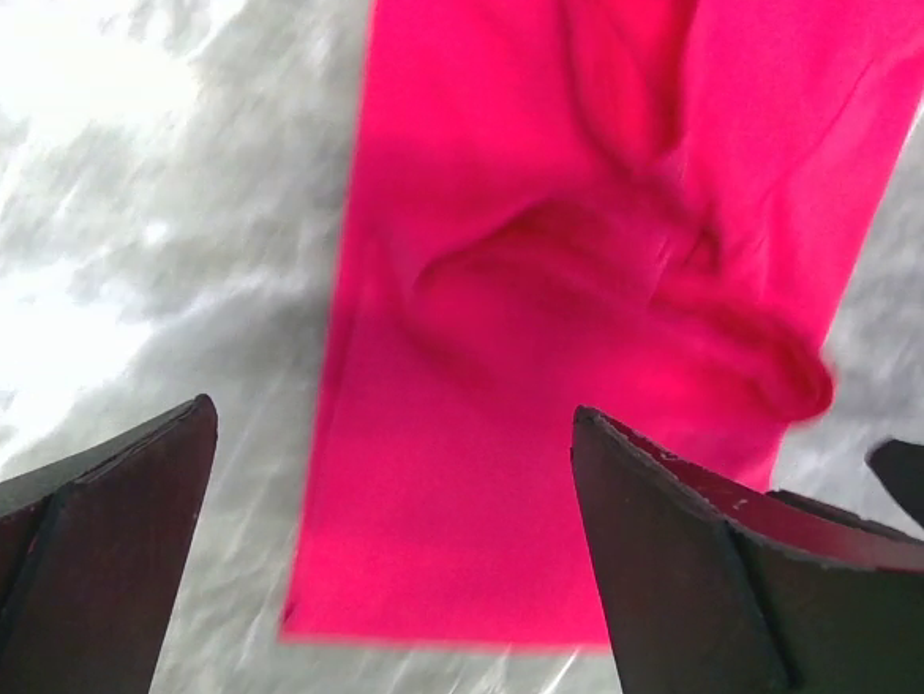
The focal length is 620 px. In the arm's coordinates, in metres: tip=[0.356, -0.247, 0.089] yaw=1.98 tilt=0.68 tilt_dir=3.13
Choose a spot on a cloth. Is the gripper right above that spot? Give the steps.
Cloth: pixel (624, 162)
Where the gripper would land: (334, 339)
Gap right in the image ≈ 0.105 m
Gap up in the image ≈ 0.062 m
Image right, in the arm's axes = (cos(yaw), sin(yaw)) = (cos(1.98), sin(1.98)) = (-0.398, 0.917)
Image up, in the arm's axes = (-sin(yaw), cos(yaw)) = (-0.917, -0.398)
Move = gap right × image right + gap up × image up = 0.105 × (-0.398, 0.917) + 0.062 × (-0.917, -0.398) = (-0.099, 0.072) m
Goal = tip + move = (0.356, -0.247) + (-0.099, 0.072) = (0.257, -0.175) m
Length of the move = √((-0.099)² + 0.072²) = 0.122 m
Lined up (within 0.02 m)? 0.122 ≥ 0.02, so no
